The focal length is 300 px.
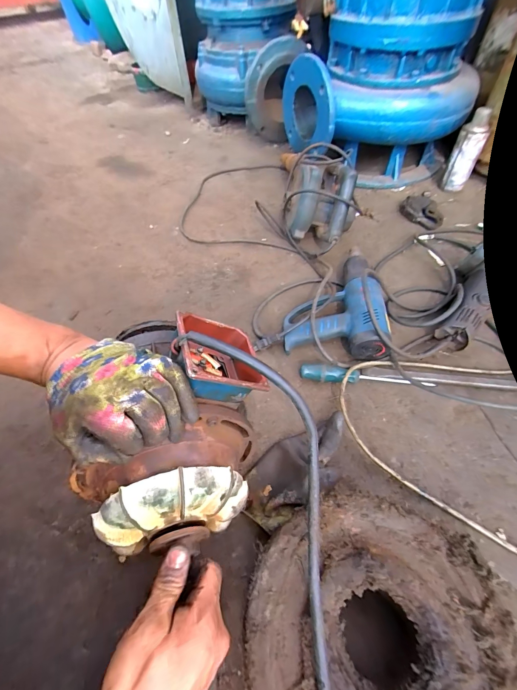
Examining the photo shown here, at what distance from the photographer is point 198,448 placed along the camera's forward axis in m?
0.30

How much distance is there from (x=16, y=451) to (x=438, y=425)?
673mm

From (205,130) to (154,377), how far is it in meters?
1.25

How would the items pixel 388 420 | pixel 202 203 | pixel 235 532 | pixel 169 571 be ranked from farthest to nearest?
pixel 202 203 > pixel 388 420 > pixel 235 532 > pixel 169 571

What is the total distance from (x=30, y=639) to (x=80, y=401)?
341 mm

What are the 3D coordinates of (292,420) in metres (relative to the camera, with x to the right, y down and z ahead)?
(0.056, 0.124, 0.492)

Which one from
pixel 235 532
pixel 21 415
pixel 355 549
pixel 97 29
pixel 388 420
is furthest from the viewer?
pixel 97 29

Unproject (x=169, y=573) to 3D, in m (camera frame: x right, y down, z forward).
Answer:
(-0.078, 0.200, 0.265)

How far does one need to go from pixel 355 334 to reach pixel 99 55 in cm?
253.8

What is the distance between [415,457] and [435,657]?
8.65 inches

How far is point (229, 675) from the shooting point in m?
0.33

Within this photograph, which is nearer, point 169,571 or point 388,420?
point 169,571

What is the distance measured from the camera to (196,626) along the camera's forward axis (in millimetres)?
240

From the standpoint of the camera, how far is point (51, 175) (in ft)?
3.40

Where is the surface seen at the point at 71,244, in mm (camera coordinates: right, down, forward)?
(-486, -260, 785)

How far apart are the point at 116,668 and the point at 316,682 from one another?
0.570 feet

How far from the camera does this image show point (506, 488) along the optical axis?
411mm

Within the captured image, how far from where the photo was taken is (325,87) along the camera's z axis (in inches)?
26.58

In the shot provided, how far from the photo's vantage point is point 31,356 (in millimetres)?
281

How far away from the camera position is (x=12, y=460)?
483mm

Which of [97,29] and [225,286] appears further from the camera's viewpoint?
[97,29]

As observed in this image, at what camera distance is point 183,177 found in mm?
954

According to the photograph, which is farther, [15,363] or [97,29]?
[97,29]
